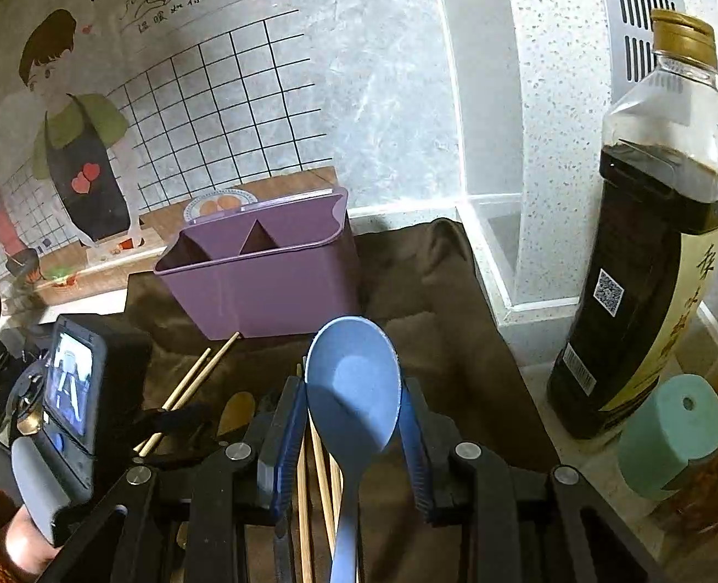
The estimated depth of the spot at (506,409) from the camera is 19 cm.
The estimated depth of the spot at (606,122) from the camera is 14 cm.
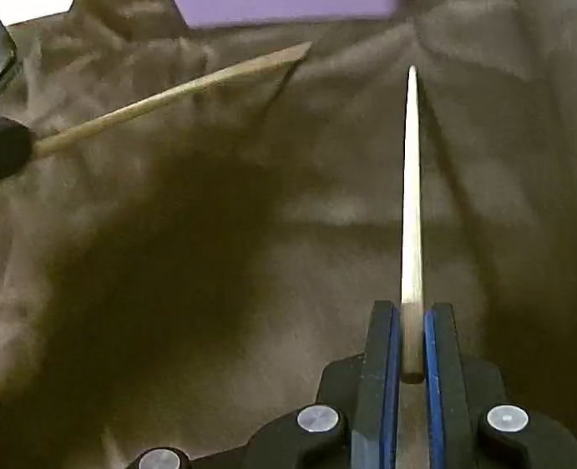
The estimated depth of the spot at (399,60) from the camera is 28 cm.
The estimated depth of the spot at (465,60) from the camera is 26 cm.
